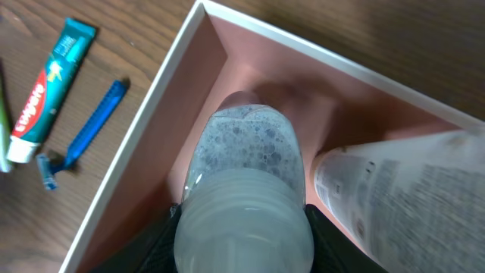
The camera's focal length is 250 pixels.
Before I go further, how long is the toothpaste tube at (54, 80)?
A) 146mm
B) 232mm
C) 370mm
A
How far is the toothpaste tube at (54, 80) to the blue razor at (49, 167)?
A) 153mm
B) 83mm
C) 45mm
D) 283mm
B
